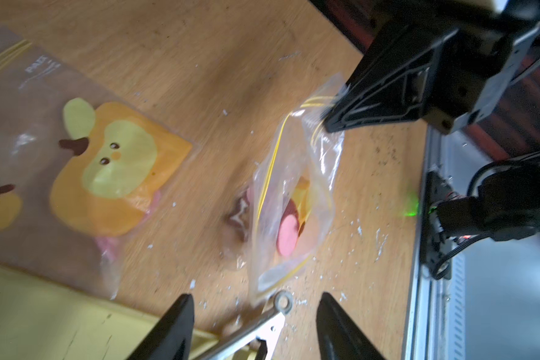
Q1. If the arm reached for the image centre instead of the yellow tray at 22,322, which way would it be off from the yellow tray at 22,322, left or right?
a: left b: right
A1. b: right

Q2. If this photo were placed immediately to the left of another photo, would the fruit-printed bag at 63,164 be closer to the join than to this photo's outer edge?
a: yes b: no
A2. b: no

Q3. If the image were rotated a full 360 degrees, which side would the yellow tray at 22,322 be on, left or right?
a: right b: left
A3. b: left

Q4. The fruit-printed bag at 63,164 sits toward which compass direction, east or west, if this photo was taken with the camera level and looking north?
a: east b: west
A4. b: west

